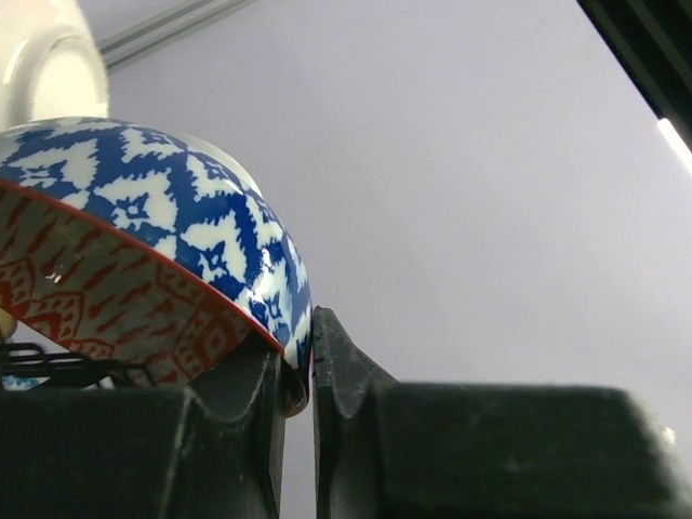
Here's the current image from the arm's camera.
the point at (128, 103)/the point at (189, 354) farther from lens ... the point at (128, 103)
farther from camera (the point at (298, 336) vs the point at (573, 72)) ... the point at (573, 72)
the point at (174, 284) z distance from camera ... 166 mm
